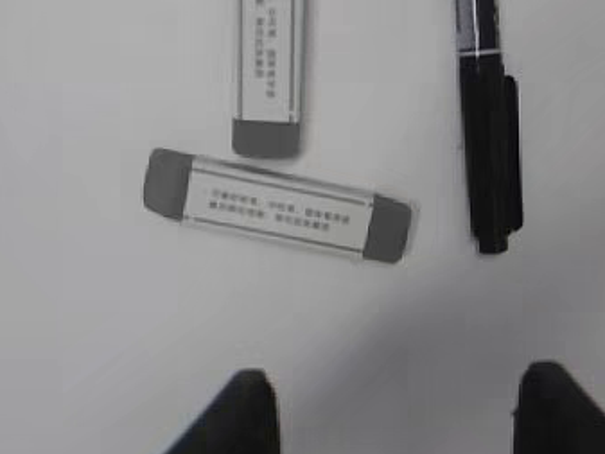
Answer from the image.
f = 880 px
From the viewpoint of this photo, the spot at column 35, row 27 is 0.22 metres away.
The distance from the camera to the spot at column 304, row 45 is 0.21 metres.
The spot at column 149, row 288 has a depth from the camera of 0.23 metres.
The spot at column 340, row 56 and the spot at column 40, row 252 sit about 0.09 metres from each other.
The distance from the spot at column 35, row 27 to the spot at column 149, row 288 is 0.07 metres.
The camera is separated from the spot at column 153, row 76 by 0.22 metres.
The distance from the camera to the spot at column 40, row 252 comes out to 0.23 metres.
